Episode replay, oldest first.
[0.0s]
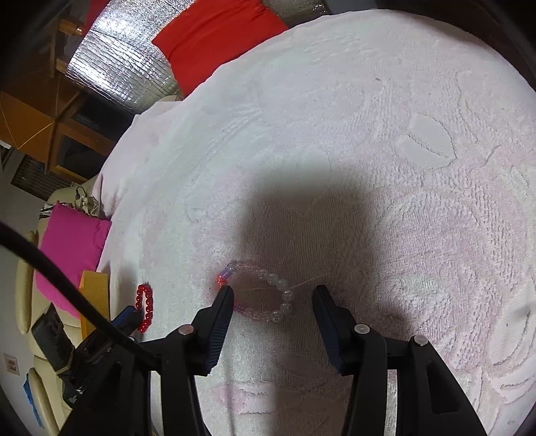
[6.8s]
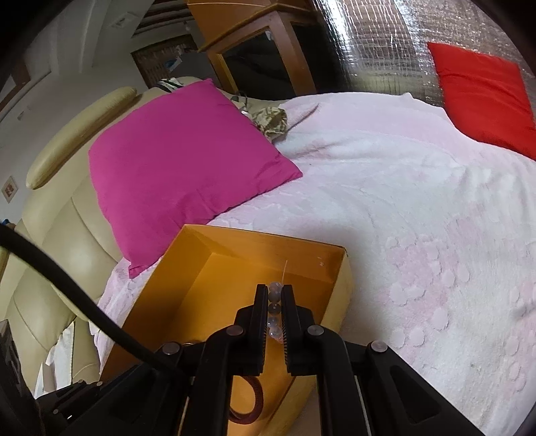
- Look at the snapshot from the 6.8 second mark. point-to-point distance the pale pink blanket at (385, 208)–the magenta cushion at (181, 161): 32.7 cm.
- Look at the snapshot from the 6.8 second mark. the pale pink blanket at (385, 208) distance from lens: 23.5 cm.
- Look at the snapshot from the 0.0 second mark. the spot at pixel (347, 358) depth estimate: 6.6 cm.
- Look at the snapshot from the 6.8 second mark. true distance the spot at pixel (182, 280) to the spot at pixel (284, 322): 20.2 cm.
